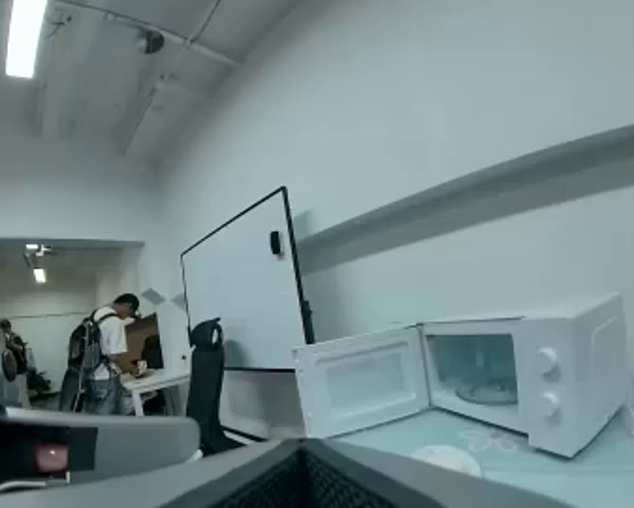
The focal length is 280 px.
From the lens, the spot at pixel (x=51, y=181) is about 2.20 m away.
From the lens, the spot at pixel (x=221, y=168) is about 2.12 m away.
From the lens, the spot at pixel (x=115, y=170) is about 2.76 m away.
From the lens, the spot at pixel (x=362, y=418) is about 0.66 m away.
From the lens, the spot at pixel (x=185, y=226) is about 2.49 m away.
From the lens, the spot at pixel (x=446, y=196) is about 1.17 m away.
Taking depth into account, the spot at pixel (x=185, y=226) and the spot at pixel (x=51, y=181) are 1.56 m apart.
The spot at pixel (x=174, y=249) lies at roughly 2.65 m from the camera.
